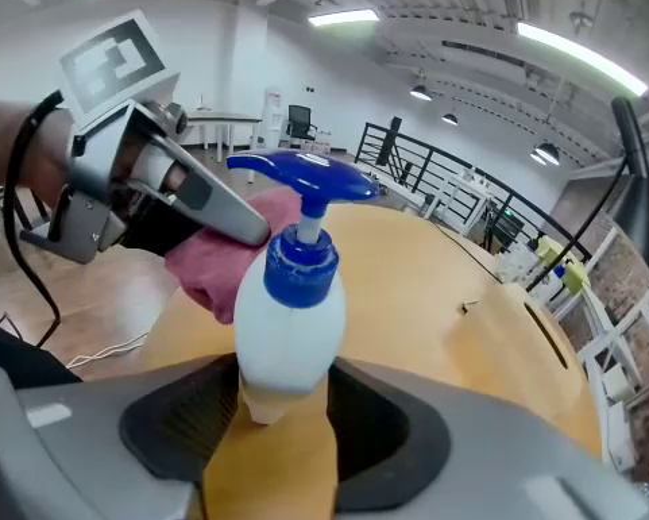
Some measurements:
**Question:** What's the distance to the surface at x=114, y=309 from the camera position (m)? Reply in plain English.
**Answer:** Seen from the camera, the surface at x=114, y=309 lies at a depth of 0.79 m.

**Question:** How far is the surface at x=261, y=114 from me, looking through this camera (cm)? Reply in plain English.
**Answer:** The surface at x=261, y=114 sits 317 cm from the camera.

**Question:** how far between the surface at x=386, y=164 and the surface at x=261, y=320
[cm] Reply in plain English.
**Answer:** A straight line from the surface at x=386, y=164 to the surface at x=261, y=320 would be 505 cm long.

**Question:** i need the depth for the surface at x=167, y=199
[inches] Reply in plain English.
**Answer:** Relative to the camera, the surface at x=167, y=199 sits at a depth of 4 in.

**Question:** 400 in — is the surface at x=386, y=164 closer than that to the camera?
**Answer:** Yes.

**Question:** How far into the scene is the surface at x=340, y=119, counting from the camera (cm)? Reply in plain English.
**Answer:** From the lens, the surface at x=340, y=119 is about 428 cm away.

